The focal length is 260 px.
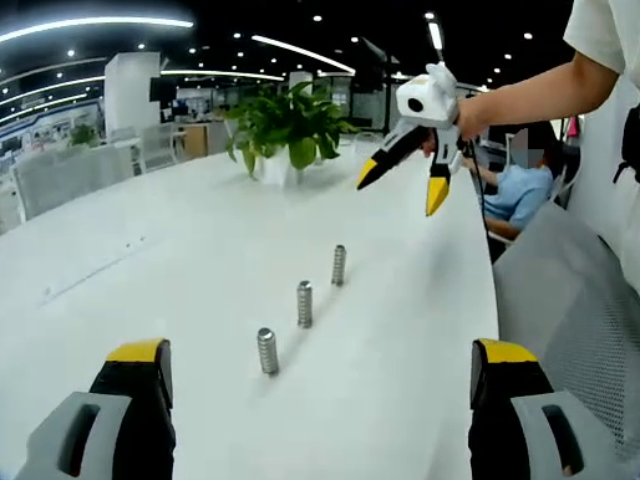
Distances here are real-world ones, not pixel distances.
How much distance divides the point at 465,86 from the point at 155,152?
20.922 feet

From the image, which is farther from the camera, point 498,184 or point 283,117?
point 498,184

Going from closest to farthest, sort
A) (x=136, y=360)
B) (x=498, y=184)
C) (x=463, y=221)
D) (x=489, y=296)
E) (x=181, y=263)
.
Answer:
(x=136, y=360) < (x=489, y=296) < (x=181, y=263) < (x=463, y=221) < (x=498, y=184)

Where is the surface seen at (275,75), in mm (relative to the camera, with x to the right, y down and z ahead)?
(-1039, -3907, 5320)

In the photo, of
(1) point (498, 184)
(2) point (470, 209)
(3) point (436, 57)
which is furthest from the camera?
(3) point (436, 57)

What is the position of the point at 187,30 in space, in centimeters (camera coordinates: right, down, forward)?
(-255.1, -402.7, 338.2)

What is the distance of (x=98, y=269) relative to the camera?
336 mm

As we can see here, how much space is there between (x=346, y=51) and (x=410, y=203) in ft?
19.454

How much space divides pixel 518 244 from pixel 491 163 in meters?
2.541

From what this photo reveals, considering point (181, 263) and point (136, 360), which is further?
point (181, 263)

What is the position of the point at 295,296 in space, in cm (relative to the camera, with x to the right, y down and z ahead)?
(-3.1, 7.3, 33.6)

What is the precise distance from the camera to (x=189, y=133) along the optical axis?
3999mm

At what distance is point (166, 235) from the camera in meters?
0.458

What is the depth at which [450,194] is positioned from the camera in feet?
2.576

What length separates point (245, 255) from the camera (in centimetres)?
41.5

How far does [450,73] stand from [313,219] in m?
0.385

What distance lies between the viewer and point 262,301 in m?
0.322

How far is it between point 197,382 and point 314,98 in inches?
27.06

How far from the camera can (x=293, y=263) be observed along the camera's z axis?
15.94 inches

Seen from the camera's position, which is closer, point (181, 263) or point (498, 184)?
point (181, 263)

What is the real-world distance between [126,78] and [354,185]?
5724mm

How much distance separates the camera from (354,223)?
54.4cm

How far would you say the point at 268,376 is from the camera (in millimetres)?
226
